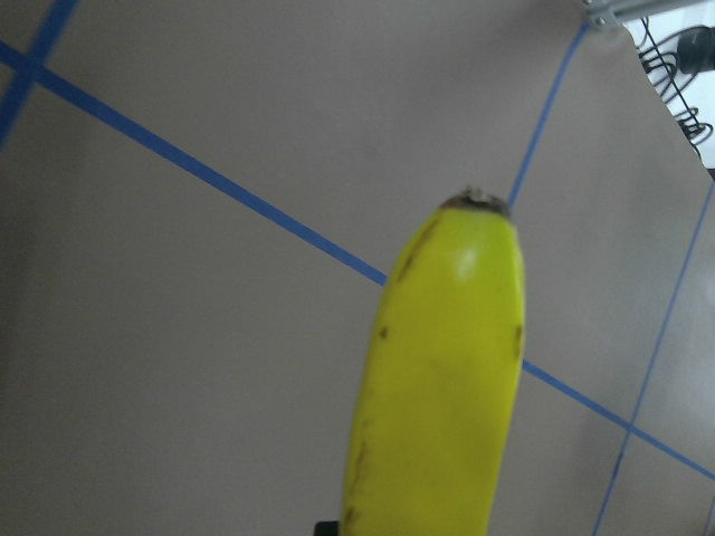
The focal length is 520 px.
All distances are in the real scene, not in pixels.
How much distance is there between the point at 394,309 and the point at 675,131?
744 millimetres

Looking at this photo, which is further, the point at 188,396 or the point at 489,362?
the point at 188,396

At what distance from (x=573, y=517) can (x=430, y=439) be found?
26.74 inches

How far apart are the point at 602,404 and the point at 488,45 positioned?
48.3cm

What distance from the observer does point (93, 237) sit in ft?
1.053

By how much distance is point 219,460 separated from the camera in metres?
0.387

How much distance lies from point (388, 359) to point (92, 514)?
1.019 ft

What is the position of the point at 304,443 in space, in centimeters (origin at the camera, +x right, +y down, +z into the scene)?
(-4.4, 14.3, 42.8)

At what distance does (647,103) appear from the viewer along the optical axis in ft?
2.169

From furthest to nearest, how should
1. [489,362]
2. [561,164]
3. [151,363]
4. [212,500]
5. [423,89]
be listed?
[561,164] → [423,89] → [212,500] → [151,363] → [489,362]

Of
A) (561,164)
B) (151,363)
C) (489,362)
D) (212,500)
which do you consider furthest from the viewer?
(561,164)

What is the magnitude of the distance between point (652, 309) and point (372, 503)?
2.427 ft

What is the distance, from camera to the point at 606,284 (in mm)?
658

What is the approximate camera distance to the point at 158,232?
1.124ft

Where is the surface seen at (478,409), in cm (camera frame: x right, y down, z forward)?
(3.0, 3.4, 12.8)

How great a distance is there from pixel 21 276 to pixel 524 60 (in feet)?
1.561

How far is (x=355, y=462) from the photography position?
13.3 cm

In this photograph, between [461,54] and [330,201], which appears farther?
[461,54]

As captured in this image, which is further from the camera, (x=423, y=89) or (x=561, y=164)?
(x=561, y=164)

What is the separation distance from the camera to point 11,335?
30.3cm

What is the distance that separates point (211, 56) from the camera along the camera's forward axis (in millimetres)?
348

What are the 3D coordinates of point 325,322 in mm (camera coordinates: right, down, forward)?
(-26, 43, 426)

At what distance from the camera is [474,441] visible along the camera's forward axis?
0.127m
